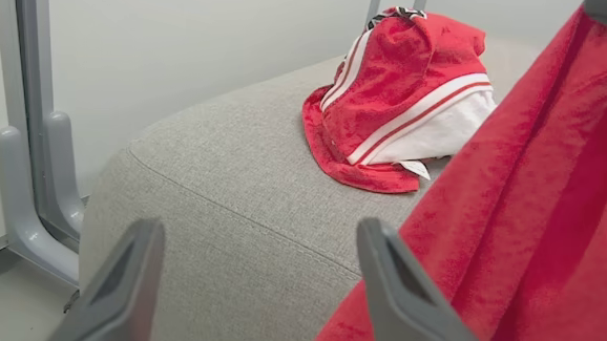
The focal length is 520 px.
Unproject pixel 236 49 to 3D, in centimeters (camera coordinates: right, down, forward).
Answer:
(-13.1, -24.0, 103.0)

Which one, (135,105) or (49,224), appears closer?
(49,224)

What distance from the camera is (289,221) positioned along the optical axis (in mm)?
389

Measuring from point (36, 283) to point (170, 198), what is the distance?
45.5 cm

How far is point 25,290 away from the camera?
0.729 metres

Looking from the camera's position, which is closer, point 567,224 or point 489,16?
point 567,224

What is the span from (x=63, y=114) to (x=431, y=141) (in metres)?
0.537

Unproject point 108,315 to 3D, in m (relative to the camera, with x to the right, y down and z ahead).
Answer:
(-0.030, 0.022, 0.077)

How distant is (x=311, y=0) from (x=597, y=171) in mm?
1096

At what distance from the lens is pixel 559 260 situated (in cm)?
18.9

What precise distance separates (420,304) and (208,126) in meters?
0.433

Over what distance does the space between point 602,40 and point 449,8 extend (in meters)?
1.294

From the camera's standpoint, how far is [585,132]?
18.0 cm

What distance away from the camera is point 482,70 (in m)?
0.456

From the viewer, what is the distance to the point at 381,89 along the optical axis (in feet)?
1.403

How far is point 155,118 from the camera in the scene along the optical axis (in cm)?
90.5

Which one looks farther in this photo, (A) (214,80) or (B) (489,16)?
(B) (489,16)

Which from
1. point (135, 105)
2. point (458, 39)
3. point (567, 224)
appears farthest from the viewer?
point (135, 105)

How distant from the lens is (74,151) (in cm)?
77.4

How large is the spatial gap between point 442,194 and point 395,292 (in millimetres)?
126

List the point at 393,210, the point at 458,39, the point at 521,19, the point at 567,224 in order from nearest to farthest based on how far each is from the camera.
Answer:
the point at 567,224 → the point at 393,210 → the point at 458,39 → the point at 521,19

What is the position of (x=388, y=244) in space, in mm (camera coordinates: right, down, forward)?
(15, 13, 92)

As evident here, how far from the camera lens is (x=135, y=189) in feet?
1.461
